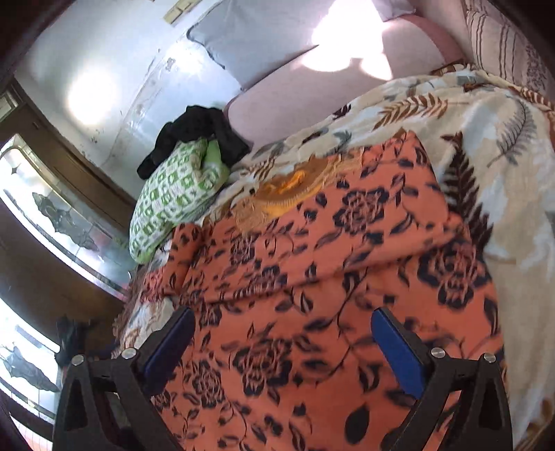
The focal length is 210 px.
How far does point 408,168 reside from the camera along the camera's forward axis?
0.691 ft

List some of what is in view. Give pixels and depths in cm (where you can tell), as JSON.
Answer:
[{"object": "leaf-patterned blanket", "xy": [503, 145]}, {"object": "grey pillow", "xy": [242, 44]}, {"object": "green pillow", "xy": [173, 194], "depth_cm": 54.8}, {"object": "black garment", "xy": [197, 130], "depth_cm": 58.3}]

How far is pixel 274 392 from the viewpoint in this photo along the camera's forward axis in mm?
160

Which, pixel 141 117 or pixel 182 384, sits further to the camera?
pixel 141 117

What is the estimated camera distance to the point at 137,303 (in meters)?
0.602

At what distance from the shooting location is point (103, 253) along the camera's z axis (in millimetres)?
890

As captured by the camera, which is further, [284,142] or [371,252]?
[284,142]

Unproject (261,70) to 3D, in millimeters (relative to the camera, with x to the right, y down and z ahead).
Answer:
(-61, -528, 486)

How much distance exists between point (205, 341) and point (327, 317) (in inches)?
6.98

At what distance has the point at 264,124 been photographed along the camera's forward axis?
50.9cm

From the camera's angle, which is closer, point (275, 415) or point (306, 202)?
point (275, 415)

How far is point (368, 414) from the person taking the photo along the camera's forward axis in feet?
0.361

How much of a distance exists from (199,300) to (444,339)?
0.331m

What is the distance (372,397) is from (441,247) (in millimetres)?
142

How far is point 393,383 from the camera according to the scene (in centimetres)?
11.8

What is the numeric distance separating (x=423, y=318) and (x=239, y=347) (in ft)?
0.628

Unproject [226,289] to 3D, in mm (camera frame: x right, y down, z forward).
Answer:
(-80, 65, 299)

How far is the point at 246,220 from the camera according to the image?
1.355 feet
